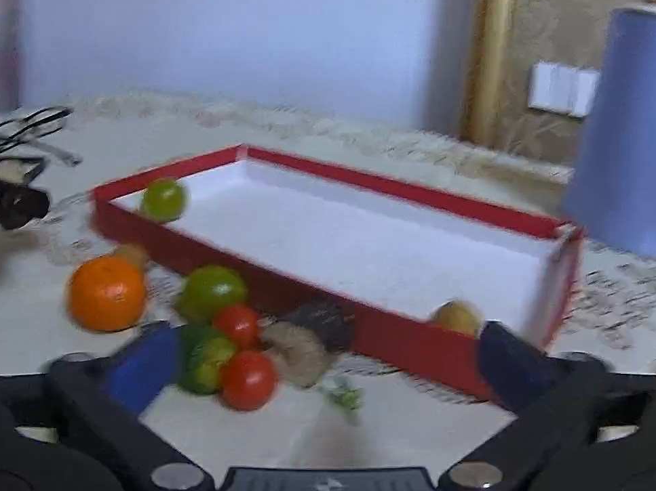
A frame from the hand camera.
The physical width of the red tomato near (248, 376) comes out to 24 millimeters.
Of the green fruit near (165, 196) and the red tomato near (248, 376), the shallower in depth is the red tomato.
